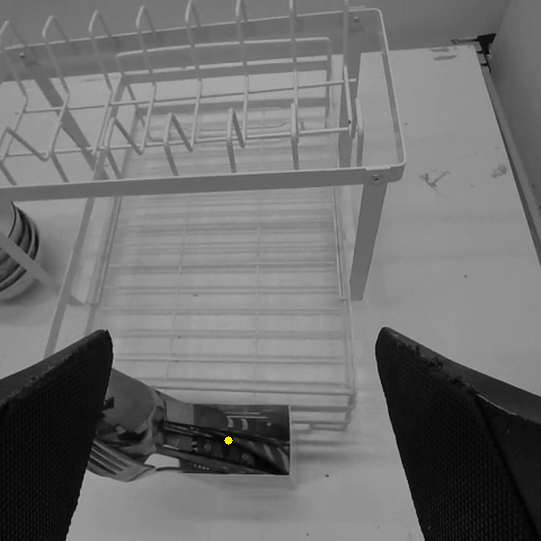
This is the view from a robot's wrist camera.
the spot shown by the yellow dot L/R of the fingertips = left
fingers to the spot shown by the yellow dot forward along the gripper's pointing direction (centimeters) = 3.5
